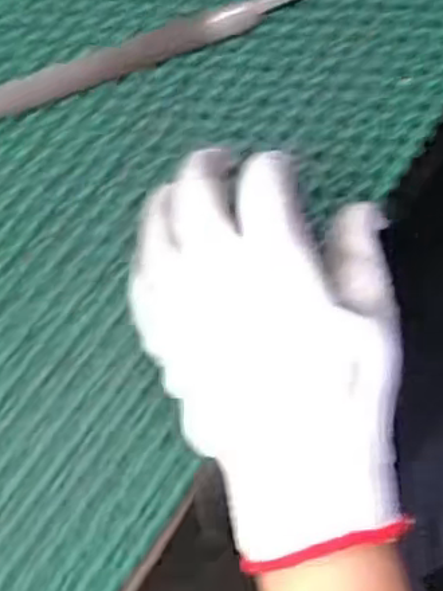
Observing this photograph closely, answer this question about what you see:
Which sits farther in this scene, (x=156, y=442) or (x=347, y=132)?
(x=347, y=132)

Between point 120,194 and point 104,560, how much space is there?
0.17m

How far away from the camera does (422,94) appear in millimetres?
401

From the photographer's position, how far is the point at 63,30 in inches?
17.19

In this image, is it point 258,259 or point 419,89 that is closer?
point 258,259

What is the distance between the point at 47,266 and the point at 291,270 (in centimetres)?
14.2

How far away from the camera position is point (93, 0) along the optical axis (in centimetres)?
43.7

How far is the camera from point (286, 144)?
0.40 m

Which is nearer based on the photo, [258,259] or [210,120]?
[258,259]

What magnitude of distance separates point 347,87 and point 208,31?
0.08m

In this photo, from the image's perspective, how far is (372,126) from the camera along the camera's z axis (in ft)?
1.31

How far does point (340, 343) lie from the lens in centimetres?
30.6

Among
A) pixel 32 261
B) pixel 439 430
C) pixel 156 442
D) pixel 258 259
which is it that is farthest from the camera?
pixel 439 430

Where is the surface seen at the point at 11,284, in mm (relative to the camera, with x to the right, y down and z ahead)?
(-103, -6, 394)

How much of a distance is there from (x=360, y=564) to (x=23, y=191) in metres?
0.24

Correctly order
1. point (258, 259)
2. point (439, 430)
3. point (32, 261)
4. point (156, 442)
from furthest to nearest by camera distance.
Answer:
point (439, 430), point (32, 261), point (156, 442), point (258, 259)

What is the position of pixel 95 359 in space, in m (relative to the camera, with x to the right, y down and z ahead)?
(-0.059, 0.029, 0.376)

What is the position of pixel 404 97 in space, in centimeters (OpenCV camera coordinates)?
(9.6, -10.3, 40.2)

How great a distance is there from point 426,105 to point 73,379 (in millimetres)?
224

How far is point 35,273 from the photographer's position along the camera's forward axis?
1.291ft

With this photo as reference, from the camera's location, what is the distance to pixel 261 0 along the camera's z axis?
0.42 m

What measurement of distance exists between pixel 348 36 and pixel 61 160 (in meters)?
0.17

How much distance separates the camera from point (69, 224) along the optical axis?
39.9 cm
